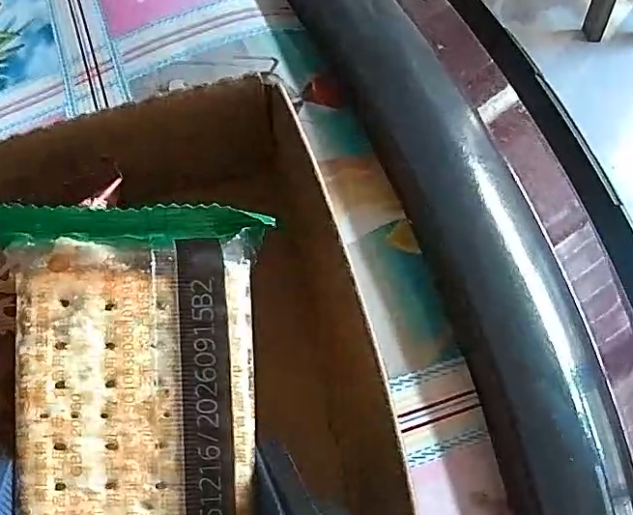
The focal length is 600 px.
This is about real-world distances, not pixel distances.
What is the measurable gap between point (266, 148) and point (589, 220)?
110mm

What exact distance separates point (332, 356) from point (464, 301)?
0.041 meters

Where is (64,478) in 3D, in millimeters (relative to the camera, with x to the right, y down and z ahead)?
(-44, 40, 95)

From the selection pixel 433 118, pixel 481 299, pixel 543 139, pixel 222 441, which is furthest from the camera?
pixel 543 139

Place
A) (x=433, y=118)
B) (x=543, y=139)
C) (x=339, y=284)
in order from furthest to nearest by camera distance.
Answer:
(x=543, y=139) → (x=433, y=118) → (x=339, y=284)

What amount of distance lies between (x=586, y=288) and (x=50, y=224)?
0.147m

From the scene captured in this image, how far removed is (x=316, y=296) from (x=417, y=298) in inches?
1.24

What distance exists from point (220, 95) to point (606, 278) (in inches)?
5.06

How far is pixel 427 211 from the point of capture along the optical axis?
167 millimetres

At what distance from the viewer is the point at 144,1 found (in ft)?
0.671

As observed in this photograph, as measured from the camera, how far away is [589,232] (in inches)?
7.13

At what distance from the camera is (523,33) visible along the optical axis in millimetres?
1218

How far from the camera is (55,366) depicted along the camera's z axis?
0.333ft

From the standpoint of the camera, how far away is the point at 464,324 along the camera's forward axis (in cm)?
15.4

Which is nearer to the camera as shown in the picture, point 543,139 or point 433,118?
point 433,118

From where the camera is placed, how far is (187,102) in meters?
0.142

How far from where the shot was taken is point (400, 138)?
0.176 metres

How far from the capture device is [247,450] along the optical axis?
0.349 ft

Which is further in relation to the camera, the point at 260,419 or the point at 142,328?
the point at 260,419

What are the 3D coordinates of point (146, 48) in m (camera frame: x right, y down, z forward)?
(-0.057, -0.075, 0.196)

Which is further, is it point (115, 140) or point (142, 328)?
point (115, 140)

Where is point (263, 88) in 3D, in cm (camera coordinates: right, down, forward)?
(-1.2, -4.2, 14.4)
